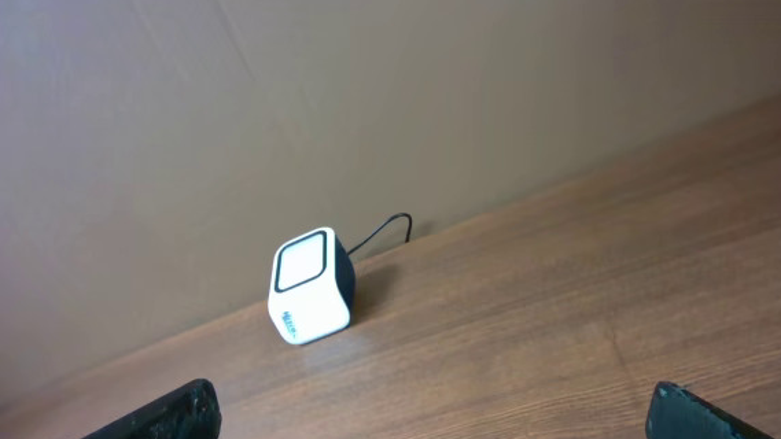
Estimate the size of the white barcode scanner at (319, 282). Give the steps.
Real size: about 10.8 cm
Edge pixels: (268, 303), (353, 269)
Size in the image = sqrt((353 - 268)^2 + (303 - 269)^2) = 92 px
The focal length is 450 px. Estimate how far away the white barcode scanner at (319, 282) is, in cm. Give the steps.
Distance = focal length * real size / size in the image = 450 * 10.8 / 92 = 52.8 cm
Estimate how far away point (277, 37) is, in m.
0.55
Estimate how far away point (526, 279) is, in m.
0.45
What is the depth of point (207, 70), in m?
0.57
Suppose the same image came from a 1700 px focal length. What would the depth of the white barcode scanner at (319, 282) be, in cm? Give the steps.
Distance = focal length * real size / size in the image = 1700 * 10.8 / 92 = 199.6 cm
